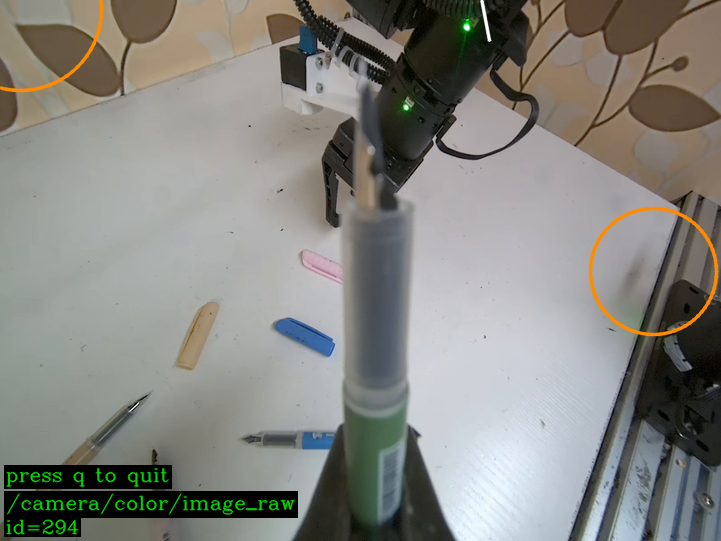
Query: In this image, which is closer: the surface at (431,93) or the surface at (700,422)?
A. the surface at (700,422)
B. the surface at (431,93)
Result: B
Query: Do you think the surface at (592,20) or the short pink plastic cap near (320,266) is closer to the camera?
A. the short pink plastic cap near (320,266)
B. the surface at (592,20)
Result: A
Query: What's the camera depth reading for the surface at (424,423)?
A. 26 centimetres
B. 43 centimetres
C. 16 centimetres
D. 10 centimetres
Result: A
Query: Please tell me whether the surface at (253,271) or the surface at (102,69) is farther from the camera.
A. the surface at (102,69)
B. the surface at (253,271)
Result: A
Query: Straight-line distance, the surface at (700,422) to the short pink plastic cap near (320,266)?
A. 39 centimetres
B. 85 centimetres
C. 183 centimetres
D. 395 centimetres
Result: A
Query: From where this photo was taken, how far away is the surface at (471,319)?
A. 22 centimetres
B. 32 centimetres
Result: B
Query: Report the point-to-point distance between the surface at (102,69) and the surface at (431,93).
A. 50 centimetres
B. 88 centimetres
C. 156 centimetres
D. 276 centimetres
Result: A
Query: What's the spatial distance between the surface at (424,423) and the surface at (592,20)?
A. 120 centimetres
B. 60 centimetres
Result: B
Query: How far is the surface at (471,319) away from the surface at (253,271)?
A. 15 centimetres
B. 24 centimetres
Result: B
